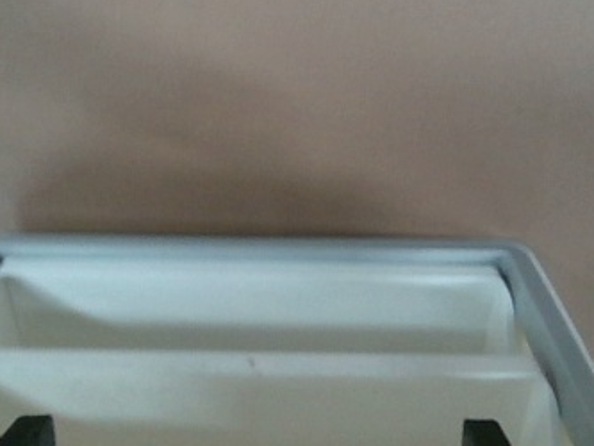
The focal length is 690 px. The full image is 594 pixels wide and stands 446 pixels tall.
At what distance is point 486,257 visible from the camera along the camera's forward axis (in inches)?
13.66

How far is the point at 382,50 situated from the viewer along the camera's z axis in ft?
1.007

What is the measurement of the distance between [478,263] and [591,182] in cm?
6.7

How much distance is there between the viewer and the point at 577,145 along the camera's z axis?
32.7cm

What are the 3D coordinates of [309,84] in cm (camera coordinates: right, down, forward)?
(0.6, -6.4, 31.7)

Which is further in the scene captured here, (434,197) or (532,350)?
(434,197)

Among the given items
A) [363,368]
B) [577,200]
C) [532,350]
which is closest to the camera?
[363,368]

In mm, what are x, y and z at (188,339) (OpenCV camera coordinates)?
(-57, 61, 365)

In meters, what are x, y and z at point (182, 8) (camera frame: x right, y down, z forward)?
(-0.050, -0.095, 0.301)

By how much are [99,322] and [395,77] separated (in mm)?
194

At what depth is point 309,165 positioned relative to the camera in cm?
33.8

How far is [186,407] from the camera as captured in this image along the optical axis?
0.293m

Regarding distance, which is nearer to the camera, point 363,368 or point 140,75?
point 363,368

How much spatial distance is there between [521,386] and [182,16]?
0.214 meters

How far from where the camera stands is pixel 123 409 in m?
0.294

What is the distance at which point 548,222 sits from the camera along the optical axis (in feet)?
1.144

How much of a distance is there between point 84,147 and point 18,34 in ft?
0.197

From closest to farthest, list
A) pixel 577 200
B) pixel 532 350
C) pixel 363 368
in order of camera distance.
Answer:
1. pixel 363 368
2. pixel 532 350
3. pixel 577 200

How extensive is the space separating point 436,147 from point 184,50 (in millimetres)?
126

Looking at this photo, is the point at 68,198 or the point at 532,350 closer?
the point at 532,350

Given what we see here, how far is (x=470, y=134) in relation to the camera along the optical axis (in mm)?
326

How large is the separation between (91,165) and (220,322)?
102 millimetres

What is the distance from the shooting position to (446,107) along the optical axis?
32.0 centimetres
